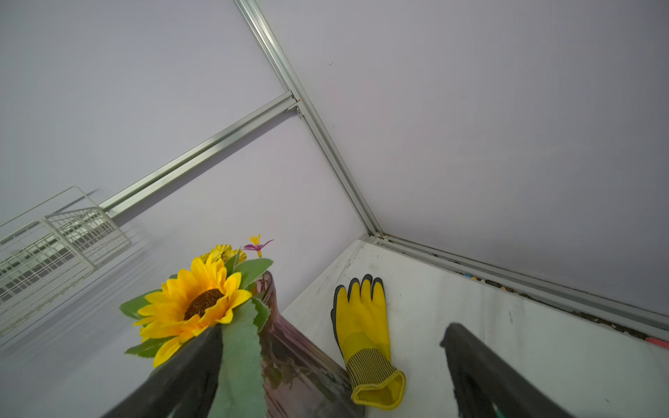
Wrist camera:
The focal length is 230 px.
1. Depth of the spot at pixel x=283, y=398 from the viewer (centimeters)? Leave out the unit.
23.6
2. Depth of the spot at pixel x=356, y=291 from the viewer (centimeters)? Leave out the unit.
45.5
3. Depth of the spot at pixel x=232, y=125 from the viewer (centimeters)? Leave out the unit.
51.9
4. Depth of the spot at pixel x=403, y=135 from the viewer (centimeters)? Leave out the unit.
39.9
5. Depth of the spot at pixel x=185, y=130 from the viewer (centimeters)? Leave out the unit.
49.2
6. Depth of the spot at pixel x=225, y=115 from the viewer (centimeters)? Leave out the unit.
52.5
